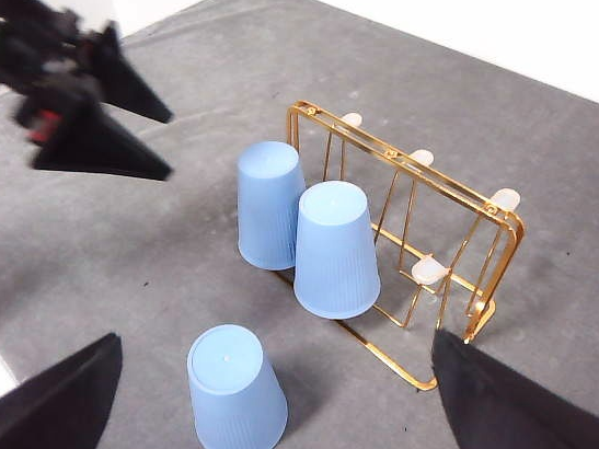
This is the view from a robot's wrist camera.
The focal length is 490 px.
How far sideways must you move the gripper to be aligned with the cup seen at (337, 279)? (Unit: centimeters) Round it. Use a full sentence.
Centering the tool tip on the cup seen at (337, 279) calls for a sideways translation of 5 centimeters to the right.
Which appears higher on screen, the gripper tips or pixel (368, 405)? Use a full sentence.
In the camera image, the gripper tips appear higher than pixel (368, 405).
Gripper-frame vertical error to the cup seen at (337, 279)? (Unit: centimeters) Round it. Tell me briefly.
The gripper should go 12 centimeters down.
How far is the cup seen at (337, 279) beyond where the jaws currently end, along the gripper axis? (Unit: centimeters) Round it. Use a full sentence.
Projected onto the approach axis, the distance from the fingertips to the cup seen at (337, 279) comes to 27 centimeters.
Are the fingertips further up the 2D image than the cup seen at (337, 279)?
No.
